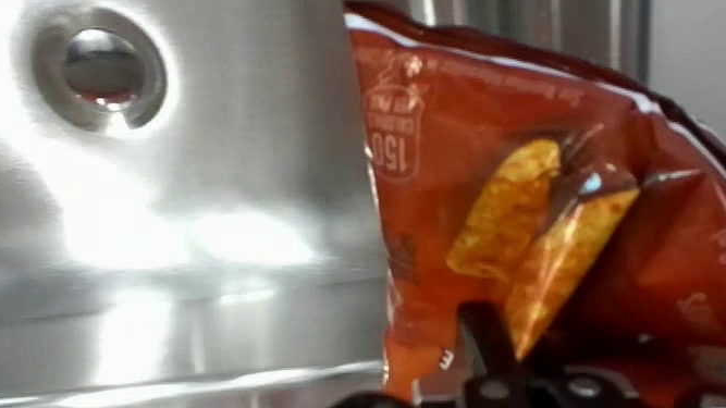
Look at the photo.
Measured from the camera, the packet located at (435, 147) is 16 cm away.
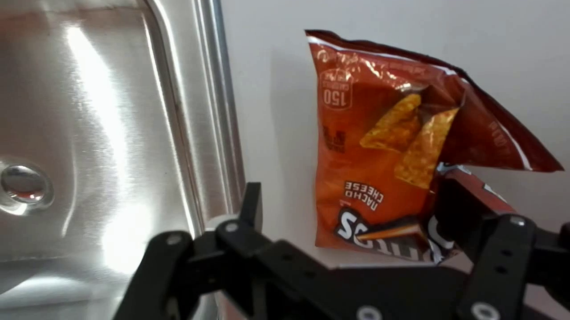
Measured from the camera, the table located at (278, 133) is 23 cm away.
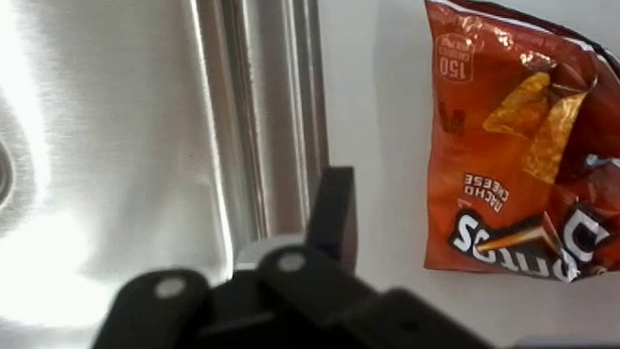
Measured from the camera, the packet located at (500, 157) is 28 cm away.
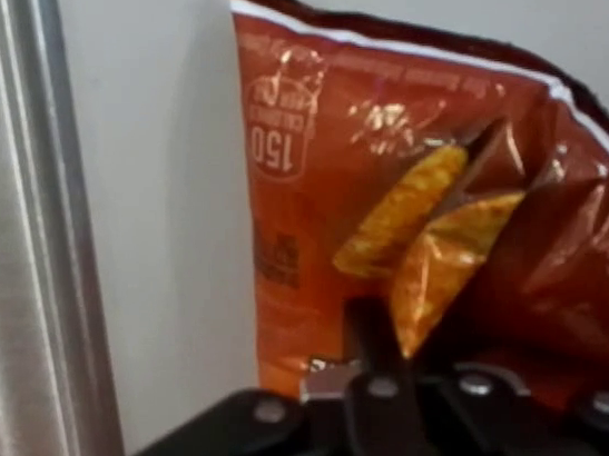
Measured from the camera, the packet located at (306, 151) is 16 cm away.
